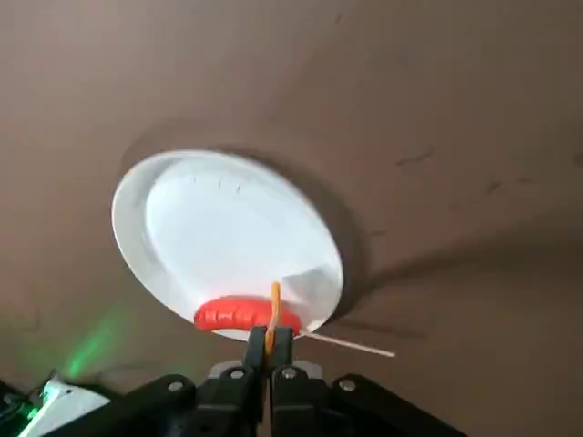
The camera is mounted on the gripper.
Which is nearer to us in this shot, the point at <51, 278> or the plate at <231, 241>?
the plate at <231, 241>
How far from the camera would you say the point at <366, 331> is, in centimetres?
roughly 29.7 cm
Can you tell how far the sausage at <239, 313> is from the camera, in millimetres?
roughly 291 mm
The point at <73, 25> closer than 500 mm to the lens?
yes
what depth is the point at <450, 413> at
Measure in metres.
roughly 0.329 m
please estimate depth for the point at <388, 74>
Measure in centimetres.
roughly 18.5 cm
